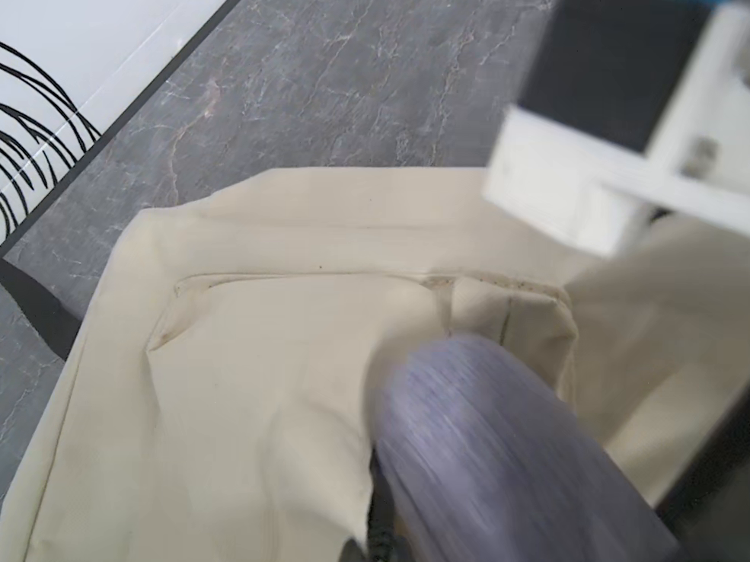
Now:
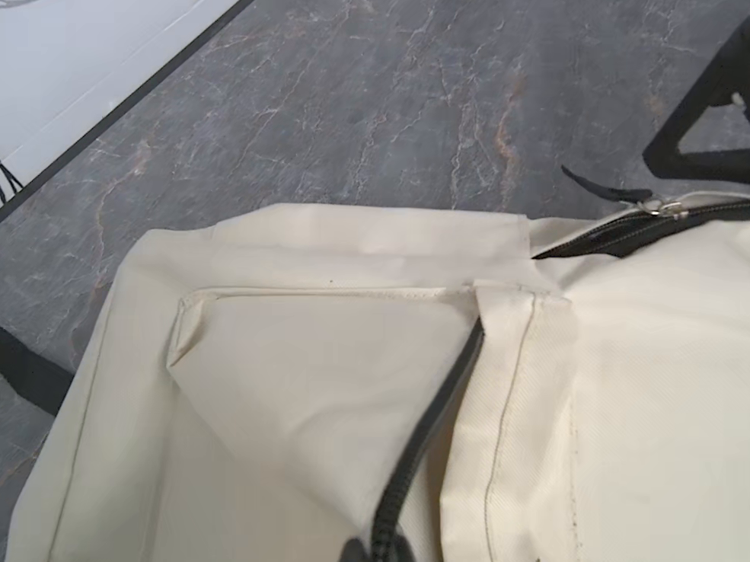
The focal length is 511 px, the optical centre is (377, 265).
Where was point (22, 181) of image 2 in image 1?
[99, 129]
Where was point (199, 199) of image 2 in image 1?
[270, 141]
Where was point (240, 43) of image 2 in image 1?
out of view
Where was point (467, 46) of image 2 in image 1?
out of view
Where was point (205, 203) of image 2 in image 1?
[277, 145]
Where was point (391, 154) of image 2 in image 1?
[480, 79]
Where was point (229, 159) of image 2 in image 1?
[300, 95]
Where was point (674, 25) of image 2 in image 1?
out of view
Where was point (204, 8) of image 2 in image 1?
out of view
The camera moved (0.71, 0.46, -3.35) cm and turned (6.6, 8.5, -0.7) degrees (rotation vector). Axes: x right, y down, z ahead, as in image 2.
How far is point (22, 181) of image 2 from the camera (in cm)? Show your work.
In image 1: (99, 129)
Lens distortion: small, but non-square pixels can throw off triangulation
Estimated depth ≈ 44.8 cm
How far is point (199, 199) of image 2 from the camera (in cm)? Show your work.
In image 1: (270, 141)
Lens distortion: small, but non-square pixels can throw off triangulation
Estimated depth ≈ 39.0 cm
